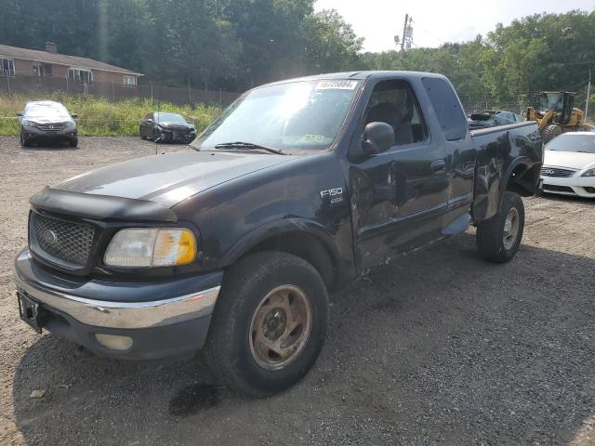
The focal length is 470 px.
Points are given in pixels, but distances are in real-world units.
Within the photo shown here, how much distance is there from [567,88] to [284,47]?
35.2 meters

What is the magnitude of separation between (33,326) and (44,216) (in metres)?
0.63

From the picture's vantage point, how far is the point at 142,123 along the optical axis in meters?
22.1

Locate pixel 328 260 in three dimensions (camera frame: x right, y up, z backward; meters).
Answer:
(0.21, -0.25, -3.11)

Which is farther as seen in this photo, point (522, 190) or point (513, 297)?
point (522, 190)

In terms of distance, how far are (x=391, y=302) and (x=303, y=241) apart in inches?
62.0

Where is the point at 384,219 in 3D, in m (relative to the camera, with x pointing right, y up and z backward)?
(0.63, 0.02, -3.40)

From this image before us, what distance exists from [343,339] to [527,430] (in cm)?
136

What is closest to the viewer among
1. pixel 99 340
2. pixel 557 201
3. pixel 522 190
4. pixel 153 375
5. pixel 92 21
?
pixel 99 340

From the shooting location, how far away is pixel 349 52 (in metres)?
64.1

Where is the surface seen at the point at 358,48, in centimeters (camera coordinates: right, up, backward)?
(854, 2445, -6581)

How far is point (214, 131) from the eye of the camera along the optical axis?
3.99 metres

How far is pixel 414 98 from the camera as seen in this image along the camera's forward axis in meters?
4.00

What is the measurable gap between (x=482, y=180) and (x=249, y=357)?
303 cm

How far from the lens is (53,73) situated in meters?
41.9

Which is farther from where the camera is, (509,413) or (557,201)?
(557,201)

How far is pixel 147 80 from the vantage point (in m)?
50.7

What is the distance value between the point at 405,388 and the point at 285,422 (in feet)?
2.63

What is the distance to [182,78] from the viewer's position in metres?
53.0

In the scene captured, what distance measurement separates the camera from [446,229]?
13.6 feet

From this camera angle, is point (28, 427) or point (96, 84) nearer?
point (28, 427)

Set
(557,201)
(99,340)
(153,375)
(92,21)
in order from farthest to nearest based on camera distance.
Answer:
(92,21)
(557,201)
(153,375)
(99,340)

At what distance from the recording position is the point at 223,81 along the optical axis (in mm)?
55656
